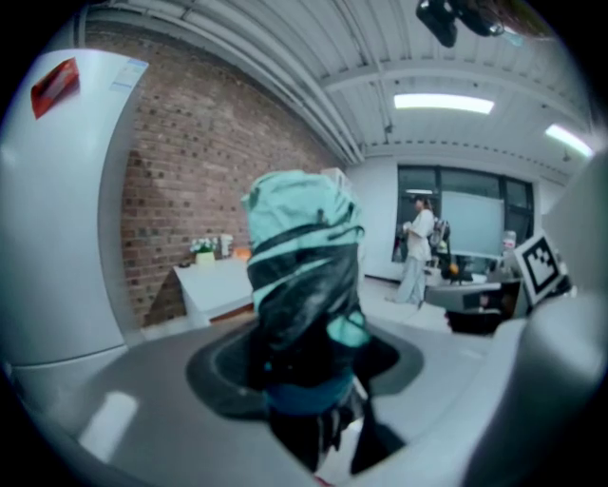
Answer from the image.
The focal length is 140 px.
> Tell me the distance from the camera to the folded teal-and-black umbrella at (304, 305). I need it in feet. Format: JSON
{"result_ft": 0.2}
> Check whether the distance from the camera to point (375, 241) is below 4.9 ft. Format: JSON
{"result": false}
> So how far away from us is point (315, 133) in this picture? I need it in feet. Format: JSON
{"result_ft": 6.2}
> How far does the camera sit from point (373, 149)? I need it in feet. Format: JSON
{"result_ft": 8.5}
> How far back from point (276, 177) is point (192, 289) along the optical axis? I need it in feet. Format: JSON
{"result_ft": 1.4}
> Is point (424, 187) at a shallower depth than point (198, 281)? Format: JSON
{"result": false}
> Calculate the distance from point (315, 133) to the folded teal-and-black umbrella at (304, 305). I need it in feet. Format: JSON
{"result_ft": 8.3}
